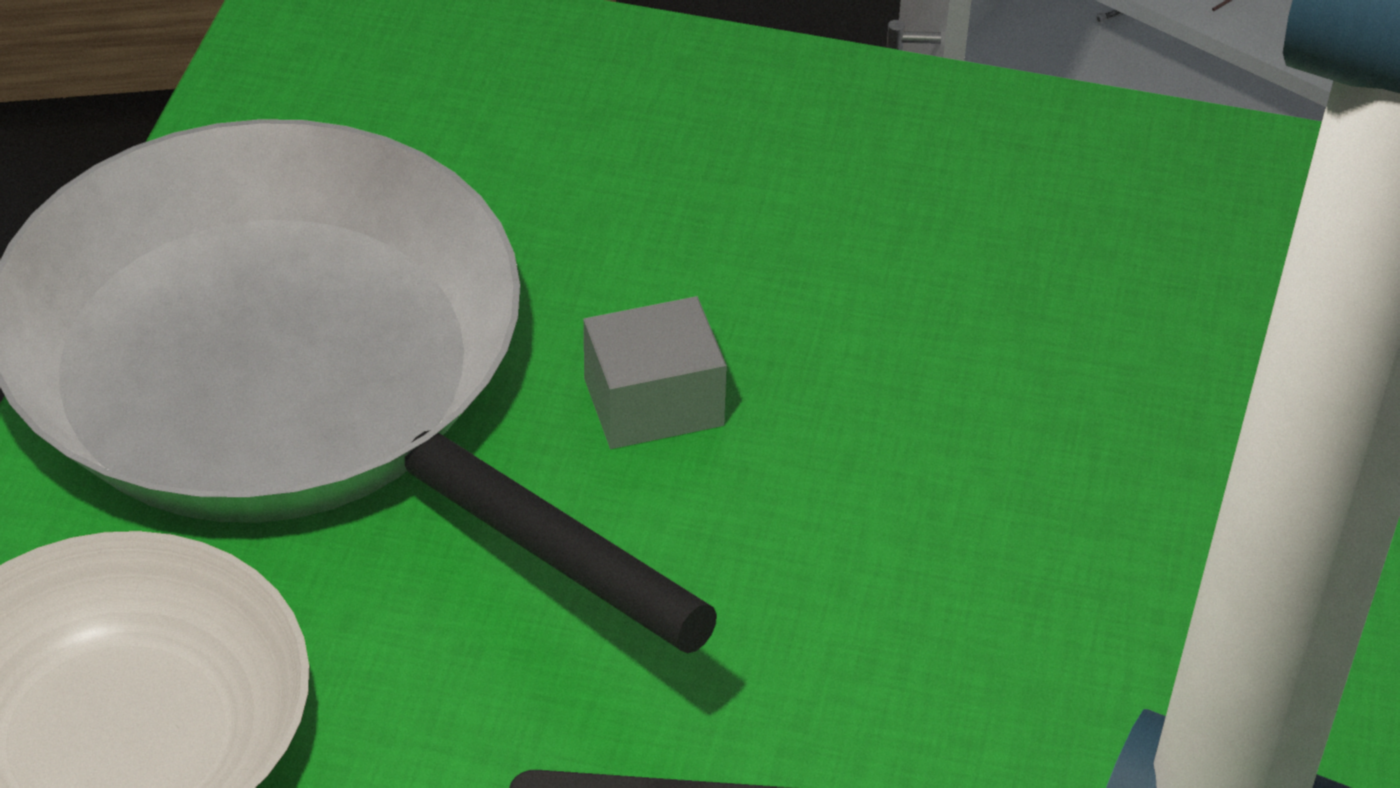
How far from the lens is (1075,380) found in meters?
1.313

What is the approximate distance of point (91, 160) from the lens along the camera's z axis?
99.34 inches

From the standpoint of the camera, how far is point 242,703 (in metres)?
1.167

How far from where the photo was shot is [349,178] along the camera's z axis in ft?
4.458

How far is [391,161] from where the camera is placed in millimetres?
1349

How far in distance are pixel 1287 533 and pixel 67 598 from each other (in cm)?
58.6

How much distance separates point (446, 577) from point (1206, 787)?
0.444 meters

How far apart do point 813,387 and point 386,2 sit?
0.350 metres

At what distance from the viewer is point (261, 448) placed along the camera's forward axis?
1.269 m

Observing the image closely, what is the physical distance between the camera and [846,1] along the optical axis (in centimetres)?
269.6

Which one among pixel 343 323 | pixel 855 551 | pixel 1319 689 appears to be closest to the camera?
pixel 1319 689

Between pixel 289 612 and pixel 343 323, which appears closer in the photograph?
pixel 289 612

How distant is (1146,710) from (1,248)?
1.711m

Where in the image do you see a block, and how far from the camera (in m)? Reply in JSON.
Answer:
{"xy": [654, 372], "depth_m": 1.254}

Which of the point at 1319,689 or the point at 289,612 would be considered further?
the point at 289,612

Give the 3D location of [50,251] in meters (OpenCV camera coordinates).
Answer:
(-0.302, -0.066, 1.313)

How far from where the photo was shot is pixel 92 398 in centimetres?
128.7

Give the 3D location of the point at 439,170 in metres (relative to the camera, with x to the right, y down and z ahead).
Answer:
(-0.123, -0.106, 1.336)
